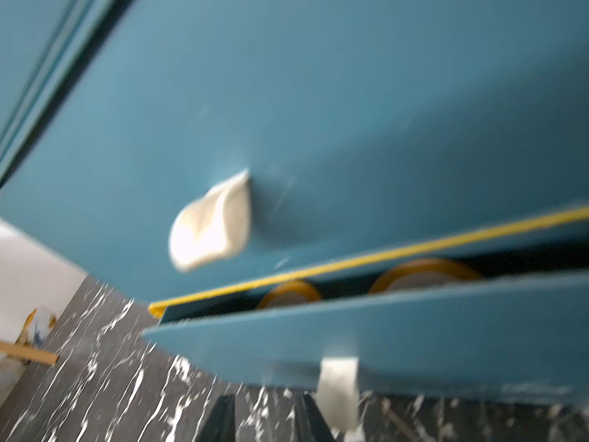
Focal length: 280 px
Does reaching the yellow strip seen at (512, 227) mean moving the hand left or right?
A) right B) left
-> A) right
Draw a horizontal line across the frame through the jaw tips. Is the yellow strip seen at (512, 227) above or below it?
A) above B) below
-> A) above
